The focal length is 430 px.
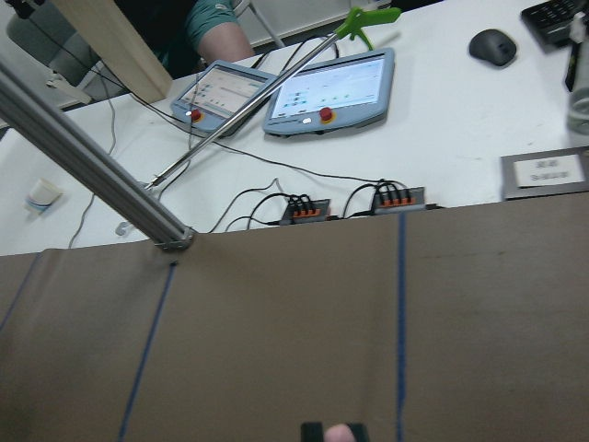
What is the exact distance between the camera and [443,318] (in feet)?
1.634

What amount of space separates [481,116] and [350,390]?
19.89 inches

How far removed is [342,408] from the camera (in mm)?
491

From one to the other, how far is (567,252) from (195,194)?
2.284 feet

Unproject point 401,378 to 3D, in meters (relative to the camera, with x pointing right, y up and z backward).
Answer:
(0.120, -0.179, -0.482)

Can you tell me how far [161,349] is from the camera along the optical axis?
2.124 feet

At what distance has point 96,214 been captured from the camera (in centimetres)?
104.4

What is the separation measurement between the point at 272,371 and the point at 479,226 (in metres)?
0.326

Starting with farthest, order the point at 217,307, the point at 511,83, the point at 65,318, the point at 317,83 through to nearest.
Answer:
1. the point at 317,83
2. the point at 65,318
3. the point at 511,83
4. the point at 217,307

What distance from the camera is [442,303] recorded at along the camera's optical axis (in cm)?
50.8

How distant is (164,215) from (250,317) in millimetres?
224

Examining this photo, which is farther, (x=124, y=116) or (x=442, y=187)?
(x=124, y=116)

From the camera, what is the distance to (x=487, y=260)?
1.688 feet

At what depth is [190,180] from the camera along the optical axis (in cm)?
96.1

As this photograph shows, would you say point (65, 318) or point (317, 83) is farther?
point (317, 83)

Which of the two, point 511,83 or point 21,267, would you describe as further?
point 21,267

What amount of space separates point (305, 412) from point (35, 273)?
0.715 meters

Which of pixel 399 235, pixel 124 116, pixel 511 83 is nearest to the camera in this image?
pixel 399 235

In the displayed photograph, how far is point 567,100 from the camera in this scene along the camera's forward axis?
0.667 meters

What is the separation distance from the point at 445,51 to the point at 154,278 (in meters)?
0.706

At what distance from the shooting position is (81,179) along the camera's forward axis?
60.8 cm

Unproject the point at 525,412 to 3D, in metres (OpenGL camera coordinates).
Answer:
(0.226, -0.190, -0.418)

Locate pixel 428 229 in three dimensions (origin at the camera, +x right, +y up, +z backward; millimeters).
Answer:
(179, -14, -573)
